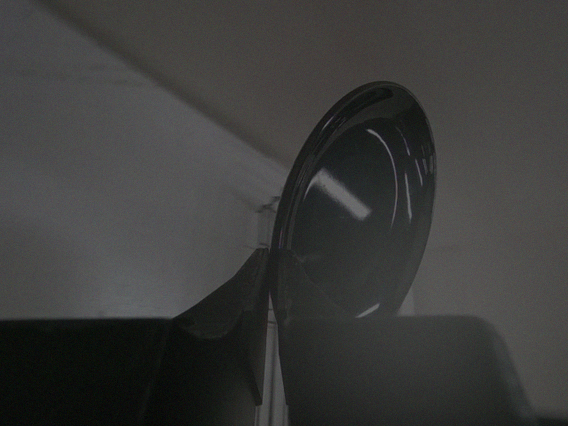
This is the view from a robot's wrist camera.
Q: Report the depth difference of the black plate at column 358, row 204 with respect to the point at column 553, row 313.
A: Estimated -63.6 centimeters.
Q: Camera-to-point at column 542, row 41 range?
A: Close to 37.6 centimeters.
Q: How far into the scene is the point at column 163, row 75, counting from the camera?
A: 44.6 centimeters from the camera.
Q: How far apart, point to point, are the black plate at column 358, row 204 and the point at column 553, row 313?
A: Looks like 90.4 centimeters.
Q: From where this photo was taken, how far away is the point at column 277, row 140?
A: It's roughly 56.8 centimeters from the lens.
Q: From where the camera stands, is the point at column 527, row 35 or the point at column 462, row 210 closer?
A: The point at column 527, row 35 is closer.
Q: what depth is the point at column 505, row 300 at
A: Approximately 89.0 centimeters.
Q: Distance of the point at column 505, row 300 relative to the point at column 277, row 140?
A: Approximately 74.5 centimeters.
